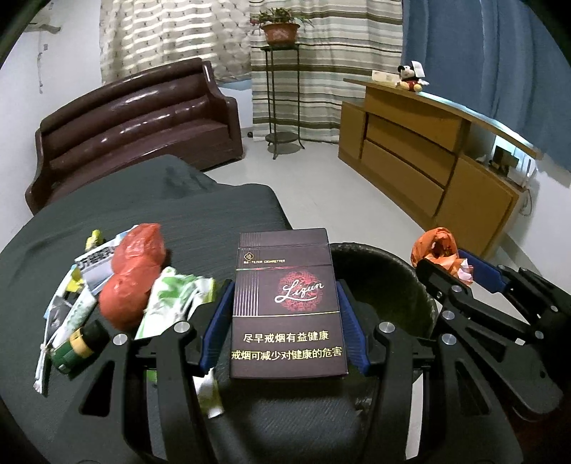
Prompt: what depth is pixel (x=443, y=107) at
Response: 24.2 inches.

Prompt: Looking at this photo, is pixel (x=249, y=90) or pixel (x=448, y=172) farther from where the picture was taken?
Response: Pixel (x=249, y=90).

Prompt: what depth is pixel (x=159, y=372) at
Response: 1.9 inches.

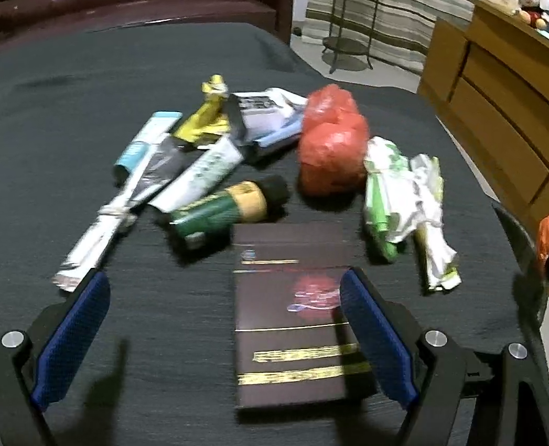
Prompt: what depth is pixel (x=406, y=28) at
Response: 64.9 inches.

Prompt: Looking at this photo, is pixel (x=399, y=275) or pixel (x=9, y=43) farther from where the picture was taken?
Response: Pixel (x=9, y=43).

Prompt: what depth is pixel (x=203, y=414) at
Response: 4.4 inches.

